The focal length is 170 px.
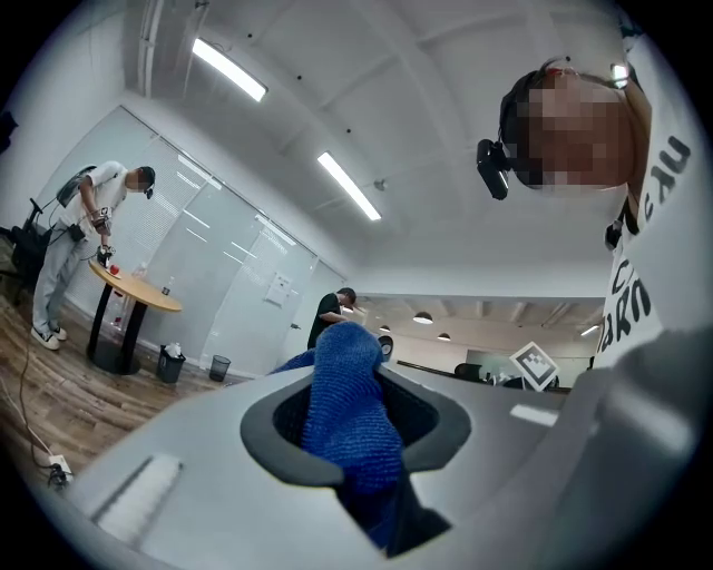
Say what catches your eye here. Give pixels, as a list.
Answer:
- cloth [351, 418]

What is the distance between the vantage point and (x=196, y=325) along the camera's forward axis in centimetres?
169.4

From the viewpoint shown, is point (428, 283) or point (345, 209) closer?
point (428, 283)

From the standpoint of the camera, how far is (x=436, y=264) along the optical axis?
9.269 feet

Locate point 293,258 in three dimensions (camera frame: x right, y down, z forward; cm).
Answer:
(-100.8, -41.8, 282.9)

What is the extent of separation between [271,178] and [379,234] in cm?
257.2

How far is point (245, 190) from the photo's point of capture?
212.9 centimetres

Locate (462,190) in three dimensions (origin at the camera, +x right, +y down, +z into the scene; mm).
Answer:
(1880, -1558, 2342)

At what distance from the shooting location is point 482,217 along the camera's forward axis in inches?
101.01

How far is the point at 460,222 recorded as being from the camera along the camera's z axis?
9.308ft

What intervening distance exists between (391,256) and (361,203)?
1596 mm

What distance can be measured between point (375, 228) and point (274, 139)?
2.717 m

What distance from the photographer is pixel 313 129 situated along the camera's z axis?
203.2 centimetres

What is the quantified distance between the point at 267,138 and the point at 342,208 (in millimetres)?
1979

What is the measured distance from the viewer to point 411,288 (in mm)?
2926

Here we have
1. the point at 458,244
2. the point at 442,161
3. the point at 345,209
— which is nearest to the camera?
the point at 442,161

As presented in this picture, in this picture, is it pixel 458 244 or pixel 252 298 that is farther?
pixel 458 244

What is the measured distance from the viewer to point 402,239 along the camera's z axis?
3.560 metres
